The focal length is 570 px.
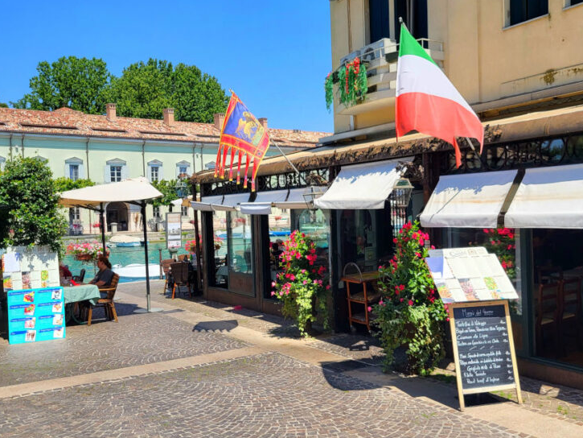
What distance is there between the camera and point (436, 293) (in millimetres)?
6835

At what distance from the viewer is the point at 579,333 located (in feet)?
24.5

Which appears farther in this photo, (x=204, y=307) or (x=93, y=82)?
(x=93, y=82)

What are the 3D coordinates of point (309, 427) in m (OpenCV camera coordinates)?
(0.17, 2.02, 5.51)

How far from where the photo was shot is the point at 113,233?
48.9 metres

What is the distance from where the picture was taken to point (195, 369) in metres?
7.82

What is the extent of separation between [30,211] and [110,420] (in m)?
5.82

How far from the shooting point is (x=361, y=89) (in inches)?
390

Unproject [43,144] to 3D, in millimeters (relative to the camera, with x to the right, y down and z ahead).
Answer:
(-19056, -5726, 45222)

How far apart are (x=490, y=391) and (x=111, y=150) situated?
151ft

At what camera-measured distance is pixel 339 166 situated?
9461mm

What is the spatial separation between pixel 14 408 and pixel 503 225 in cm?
578

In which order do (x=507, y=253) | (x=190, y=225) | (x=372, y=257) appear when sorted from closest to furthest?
(x=507, y=253) < (x=372, y=257) < (x=190, y=225)

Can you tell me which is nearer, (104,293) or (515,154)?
(515,154)

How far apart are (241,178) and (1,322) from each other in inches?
231

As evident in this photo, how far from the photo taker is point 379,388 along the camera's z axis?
21.7 feet

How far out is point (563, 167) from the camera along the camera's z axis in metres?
6.03

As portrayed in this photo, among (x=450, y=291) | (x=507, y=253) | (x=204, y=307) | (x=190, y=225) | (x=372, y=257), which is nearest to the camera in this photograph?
(x=450, y=291)

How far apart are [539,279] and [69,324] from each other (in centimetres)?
906

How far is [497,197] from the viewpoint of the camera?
21.1 ft

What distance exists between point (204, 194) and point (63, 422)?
29.4ft

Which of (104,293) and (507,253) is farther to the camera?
(104,293)

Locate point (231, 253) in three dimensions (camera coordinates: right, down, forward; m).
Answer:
(-1.41, 0.82, 13.72)
